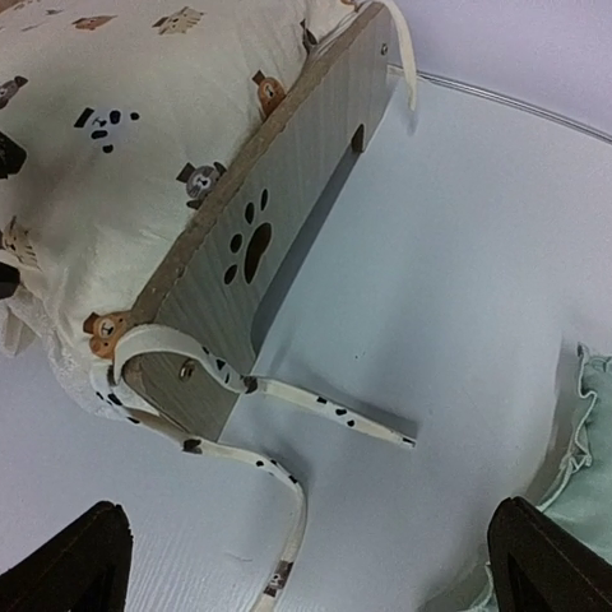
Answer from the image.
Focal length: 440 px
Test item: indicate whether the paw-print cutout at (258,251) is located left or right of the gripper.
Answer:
Left.
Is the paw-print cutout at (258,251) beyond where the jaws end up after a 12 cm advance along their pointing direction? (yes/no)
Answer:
Yes.
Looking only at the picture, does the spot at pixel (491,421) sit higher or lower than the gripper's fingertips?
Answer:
Higher.
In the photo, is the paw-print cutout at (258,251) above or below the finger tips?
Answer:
Above.
